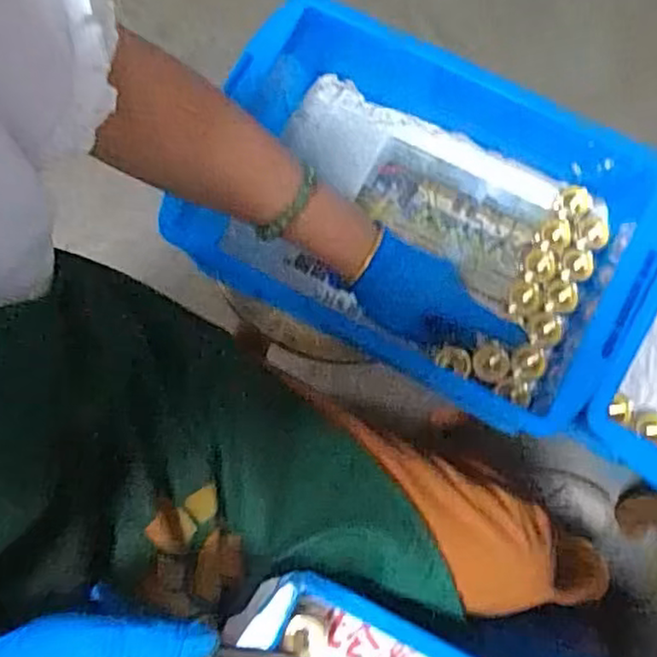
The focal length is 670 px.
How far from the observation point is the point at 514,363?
1.836ft

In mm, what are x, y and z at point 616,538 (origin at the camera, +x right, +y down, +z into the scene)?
(399, 291, 914)

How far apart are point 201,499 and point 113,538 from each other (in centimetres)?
6.0

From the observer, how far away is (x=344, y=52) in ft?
1.97

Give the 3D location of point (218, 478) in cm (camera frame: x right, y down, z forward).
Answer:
(-7.4, 10.2, 45.7)

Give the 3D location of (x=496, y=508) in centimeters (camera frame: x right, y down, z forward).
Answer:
(12.6, 13.5, 49.9)

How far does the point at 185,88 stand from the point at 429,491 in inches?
12.68

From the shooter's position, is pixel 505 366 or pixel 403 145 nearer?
pixel 505 366

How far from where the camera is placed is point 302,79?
62.2 centimetres

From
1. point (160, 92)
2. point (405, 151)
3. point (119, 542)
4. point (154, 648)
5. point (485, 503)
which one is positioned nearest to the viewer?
point (154, 648)

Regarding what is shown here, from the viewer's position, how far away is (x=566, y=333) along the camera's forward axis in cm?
56.0

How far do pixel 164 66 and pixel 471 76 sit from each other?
30.8 cm

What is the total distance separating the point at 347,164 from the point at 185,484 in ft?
1.09

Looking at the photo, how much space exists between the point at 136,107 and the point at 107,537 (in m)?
0.26

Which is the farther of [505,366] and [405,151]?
[405,151]

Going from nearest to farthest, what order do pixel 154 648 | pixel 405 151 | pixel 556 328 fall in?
pixel 154 648 → pixel 556 328 → pixel 405 151

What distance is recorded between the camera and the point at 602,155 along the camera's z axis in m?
0.55

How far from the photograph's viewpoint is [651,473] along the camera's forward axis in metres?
0.47

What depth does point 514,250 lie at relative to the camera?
598 mm

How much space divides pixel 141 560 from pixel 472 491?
242 mm

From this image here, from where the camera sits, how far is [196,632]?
324mm

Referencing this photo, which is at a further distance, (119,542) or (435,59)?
(435,59)

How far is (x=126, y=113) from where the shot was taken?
376 millimetres
